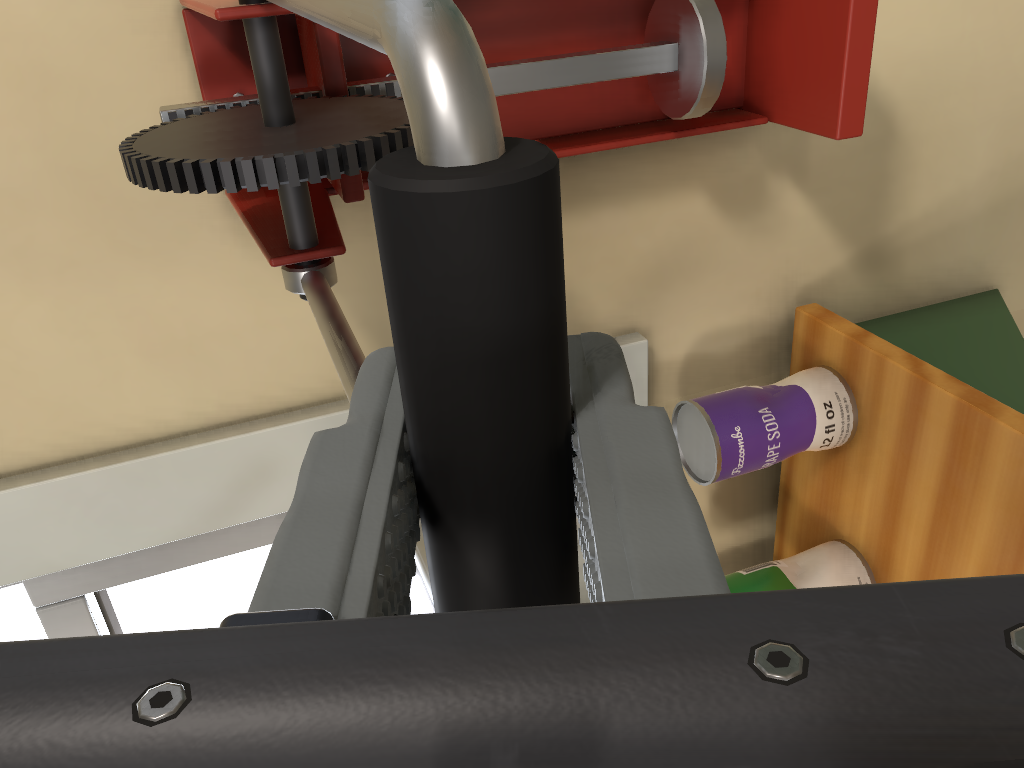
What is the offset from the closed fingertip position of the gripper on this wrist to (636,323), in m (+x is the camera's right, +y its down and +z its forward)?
(0.100, -0.048, 0.502)

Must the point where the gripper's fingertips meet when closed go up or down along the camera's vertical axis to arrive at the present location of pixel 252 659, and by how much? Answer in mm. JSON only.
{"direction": "down", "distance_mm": 23}

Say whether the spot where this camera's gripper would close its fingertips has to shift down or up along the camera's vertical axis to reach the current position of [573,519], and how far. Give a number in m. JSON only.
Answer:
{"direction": "down", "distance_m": 0.022}

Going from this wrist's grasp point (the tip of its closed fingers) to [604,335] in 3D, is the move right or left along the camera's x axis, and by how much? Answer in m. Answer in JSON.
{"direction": "right", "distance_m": 0.020}

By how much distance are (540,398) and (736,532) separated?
0.729 metres

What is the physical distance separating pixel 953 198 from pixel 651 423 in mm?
711

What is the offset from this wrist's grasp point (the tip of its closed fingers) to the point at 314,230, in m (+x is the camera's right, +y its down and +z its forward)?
(-0.091, -0.073, 0.242)

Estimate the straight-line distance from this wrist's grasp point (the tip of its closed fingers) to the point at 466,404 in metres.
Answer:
0.045

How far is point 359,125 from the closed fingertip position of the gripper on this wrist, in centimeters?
24.0

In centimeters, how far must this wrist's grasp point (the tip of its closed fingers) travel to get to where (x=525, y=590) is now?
4.3

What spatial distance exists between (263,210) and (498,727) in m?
0.443

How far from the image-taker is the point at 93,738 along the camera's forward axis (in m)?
0.067

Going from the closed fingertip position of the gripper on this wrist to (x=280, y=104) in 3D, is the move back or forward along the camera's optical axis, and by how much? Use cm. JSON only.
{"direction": "forward", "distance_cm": 21.0}

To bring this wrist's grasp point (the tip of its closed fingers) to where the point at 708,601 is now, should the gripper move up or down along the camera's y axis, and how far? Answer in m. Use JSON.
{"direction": "down", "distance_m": 0.019}

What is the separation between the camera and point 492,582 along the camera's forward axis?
0.134 m

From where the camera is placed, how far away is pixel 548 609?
76 millimetres

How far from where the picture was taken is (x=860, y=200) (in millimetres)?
690

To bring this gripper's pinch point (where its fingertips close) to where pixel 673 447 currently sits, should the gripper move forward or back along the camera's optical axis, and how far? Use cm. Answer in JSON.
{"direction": "back", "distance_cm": 4.2}

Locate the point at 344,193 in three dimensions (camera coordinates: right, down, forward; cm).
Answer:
(-9.1, -10.4, 46.5)

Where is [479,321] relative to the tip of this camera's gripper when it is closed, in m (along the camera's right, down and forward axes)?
(-0.001, -0.009, -0.051)
